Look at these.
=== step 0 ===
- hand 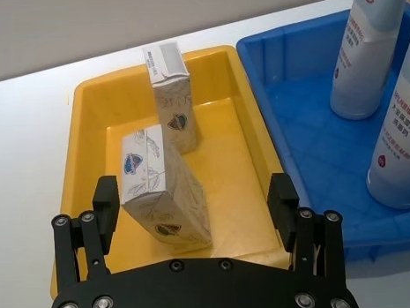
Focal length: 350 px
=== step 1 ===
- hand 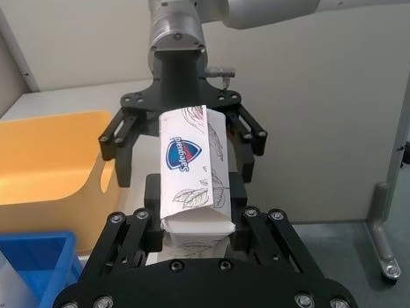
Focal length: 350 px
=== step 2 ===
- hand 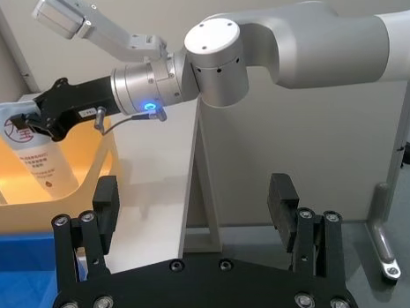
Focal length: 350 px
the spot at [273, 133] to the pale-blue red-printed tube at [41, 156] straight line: 0.683 m
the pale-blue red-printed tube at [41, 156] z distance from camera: 0.438 m
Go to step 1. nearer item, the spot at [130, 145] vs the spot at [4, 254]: The spot at [130, 145]
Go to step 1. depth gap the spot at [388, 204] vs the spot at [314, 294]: 1.086 m
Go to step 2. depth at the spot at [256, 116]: 0.949 m
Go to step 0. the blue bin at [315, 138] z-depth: 0.370 m
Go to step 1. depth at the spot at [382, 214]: 1.201 m
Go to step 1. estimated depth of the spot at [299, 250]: 0.141 m
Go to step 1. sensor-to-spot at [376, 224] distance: 1.228 m
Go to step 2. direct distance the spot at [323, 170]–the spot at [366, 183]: 0.154 m
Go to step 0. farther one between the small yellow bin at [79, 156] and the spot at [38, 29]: The spot at [38, 29]
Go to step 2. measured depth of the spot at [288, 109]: 0.939 m
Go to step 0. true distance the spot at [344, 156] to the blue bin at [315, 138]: 0.035 m
